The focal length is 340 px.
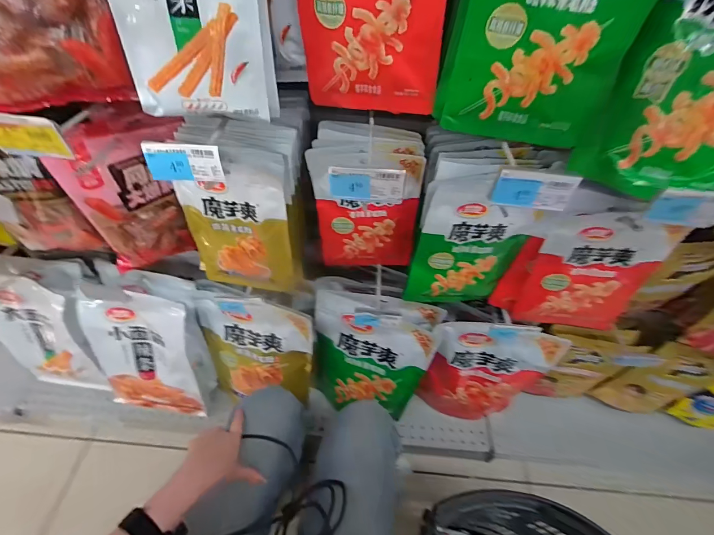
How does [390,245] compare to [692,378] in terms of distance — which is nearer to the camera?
[390,245]

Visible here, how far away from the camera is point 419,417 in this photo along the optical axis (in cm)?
87.5

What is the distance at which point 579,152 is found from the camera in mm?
453

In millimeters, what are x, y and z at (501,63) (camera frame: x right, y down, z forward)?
(159, -225, 379)

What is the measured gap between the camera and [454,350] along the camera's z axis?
2.303 feet

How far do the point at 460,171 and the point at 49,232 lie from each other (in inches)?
26.95

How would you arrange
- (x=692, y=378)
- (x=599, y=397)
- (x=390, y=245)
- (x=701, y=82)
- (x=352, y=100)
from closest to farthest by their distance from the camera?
(x=701, y=82), (x=352, y=100), (x=390, y=245), (x=692, y=378), (x=599, y=397)

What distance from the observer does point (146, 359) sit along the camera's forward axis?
75.3cm

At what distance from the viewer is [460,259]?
543 mm

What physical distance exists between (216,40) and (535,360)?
28.36 inches

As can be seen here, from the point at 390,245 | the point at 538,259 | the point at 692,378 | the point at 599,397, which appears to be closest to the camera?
the point at 538,259

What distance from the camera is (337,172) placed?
1.190 feet

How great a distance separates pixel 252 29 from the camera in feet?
1.19

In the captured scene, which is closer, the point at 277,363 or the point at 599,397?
the point at 277,363

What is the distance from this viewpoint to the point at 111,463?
37.02 inches

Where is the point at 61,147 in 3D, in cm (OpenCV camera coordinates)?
(-31.2, -12.7, 36.5)

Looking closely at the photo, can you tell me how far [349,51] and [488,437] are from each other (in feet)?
2.88

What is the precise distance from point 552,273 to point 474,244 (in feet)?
0.45

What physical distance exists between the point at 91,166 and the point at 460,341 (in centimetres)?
67.8

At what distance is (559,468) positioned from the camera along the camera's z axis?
3.254ft

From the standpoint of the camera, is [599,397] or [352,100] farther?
[599,397]

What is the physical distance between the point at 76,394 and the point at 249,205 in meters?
0.84

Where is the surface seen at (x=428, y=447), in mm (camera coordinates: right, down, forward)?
(177, 447, 855)
